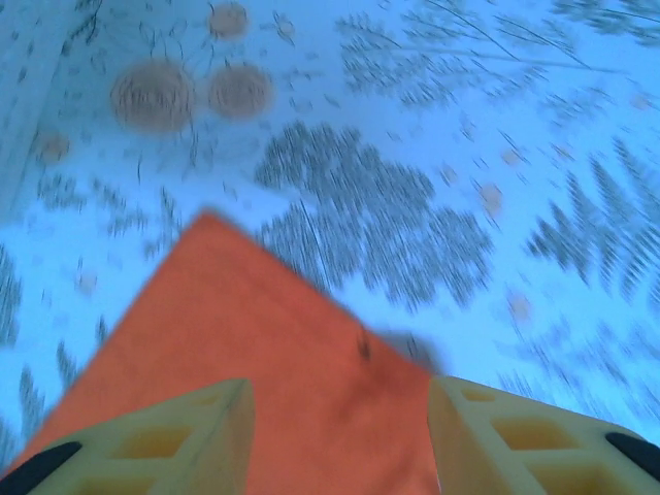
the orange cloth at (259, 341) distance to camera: 0.190 metres
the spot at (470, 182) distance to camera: 0.212 metres
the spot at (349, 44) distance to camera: 0.212 metres
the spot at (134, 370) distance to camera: 0.183 metres
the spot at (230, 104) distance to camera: 0.201 metres
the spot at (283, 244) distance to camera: 0.197 metres
